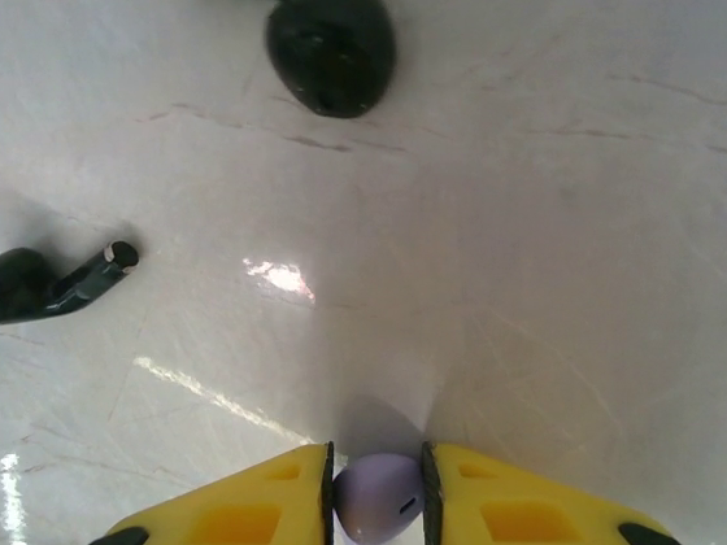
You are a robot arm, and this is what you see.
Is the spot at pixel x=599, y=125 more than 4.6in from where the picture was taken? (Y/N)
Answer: N
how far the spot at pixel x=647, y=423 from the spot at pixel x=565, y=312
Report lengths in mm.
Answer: 23
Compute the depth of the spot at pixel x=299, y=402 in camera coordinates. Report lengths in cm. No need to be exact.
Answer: 9
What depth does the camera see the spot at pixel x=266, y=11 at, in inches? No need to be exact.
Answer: 3
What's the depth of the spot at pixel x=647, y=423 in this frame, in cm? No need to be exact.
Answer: 8
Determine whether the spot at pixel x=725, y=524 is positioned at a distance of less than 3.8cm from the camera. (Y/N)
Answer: N
